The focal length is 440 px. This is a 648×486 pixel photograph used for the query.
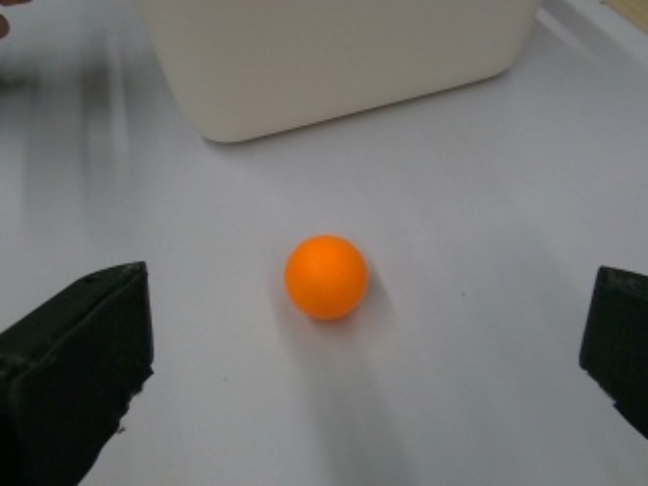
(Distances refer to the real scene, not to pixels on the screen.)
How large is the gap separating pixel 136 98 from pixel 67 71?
0.076m

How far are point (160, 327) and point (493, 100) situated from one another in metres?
0.261

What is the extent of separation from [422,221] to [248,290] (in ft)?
0.346

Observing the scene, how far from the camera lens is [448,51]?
0.920 ft

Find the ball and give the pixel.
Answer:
(327,276)

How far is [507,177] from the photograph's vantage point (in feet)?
0.882

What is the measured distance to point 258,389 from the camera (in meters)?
0.205

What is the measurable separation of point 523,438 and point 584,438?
0.025m

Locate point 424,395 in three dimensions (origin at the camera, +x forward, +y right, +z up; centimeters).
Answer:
(19.9, 4.5, -6.9)

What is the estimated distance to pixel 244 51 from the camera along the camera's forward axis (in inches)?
9.20

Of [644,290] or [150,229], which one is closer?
[644,290]

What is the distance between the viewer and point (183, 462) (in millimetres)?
189

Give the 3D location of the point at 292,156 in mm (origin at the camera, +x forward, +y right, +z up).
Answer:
(288, -21, 56)

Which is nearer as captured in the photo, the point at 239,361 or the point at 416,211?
the point at 239,361

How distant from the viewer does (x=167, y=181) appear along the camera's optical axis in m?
0.282

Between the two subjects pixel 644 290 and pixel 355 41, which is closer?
pixel 644 290

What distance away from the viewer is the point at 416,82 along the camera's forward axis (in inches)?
11.51

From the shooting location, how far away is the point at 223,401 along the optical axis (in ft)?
0.664
